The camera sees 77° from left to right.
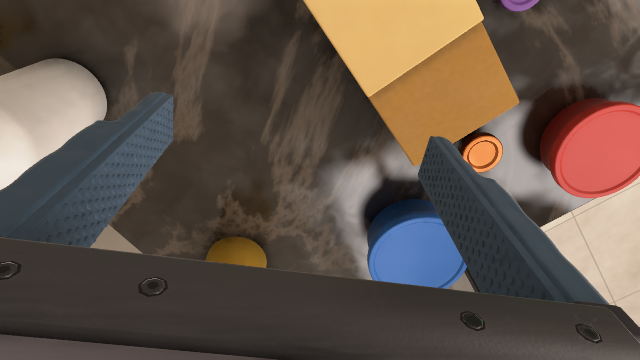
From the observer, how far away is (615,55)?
366mm

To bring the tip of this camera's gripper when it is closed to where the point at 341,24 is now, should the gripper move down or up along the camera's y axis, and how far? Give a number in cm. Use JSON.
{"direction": "up", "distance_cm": 8.9}

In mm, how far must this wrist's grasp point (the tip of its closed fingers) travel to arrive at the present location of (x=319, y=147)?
190

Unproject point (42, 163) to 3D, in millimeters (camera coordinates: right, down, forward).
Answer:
(-81, -5, 118)

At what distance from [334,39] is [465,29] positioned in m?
0.096

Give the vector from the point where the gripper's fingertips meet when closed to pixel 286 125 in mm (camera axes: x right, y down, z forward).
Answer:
(-23, -30, 177)

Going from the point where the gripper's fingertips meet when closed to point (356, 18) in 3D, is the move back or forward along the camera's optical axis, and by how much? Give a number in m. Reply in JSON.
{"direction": "forward", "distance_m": 0.080}

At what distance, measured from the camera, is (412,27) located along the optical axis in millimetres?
291

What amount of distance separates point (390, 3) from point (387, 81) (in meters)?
0.055

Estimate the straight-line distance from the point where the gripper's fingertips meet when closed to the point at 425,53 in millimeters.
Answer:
147

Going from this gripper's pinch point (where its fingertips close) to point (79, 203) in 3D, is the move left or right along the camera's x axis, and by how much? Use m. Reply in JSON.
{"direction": "left", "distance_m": 0.059}

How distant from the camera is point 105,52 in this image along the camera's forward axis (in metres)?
0.347

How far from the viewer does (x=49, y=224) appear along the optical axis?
99mm

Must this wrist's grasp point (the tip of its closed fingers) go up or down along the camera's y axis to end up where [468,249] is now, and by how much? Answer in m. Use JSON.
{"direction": "down", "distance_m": 0.048}

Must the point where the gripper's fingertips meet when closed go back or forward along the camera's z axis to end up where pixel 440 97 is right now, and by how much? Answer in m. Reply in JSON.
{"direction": "forward", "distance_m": 0.119}

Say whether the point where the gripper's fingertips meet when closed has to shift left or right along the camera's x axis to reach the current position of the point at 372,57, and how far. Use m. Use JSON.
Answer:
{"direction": "right", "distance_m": 0.048}

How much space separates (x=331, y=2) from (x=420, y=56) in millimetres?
77

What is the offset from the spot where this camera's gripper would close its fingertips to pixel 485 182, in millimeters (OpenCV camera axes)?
(76, 23, -43)

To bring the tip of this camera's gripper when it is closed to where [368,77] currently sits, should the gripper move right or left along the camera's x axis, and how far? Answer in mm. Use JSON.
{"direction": "right", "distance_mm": 46}

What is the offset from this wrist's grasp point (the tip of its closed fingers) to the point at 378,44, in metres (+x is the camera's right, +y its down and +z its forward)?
(0.052, -0.078, 0.089)
